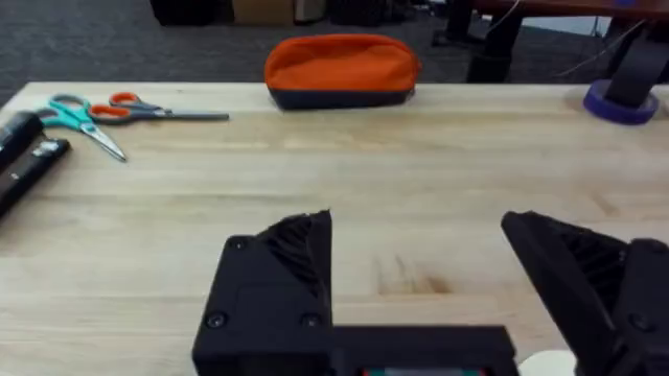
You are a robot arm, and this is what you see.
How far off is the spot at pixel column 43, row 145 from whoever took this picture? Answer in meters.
Depth: 0.499 meters.
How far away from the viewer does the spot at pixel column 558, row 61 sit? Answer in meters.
Approximately 2.635 meters.
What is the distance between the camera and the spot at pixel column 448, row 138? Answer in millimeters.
I'd estimate 554 millimeters.
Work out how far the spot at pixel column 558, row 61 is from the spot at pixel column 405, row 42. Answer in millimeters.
Roughly 1068 millimeters in a straight line.
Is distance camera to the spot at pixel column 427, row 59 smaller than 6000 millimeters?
Yes.
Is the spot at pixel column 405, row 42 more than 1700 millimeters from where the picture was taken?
Yes.
